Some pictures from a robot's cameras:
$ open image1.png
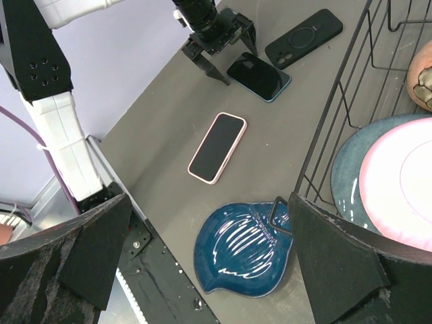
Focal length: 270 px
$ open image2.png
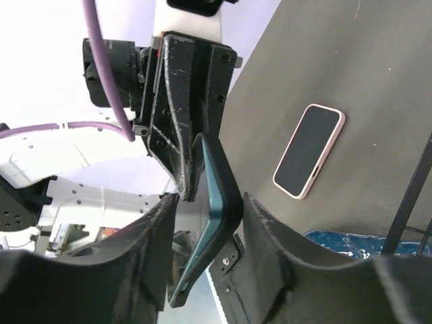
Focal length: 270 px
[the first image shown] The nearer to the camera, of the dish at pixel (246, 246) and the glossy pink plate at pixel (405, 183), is the glossy pink plate.
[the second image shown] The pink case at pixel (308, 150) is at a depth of 17 inches.
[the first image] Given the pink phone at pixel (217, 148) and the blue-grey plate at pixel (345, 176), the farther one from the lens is the pink phone.
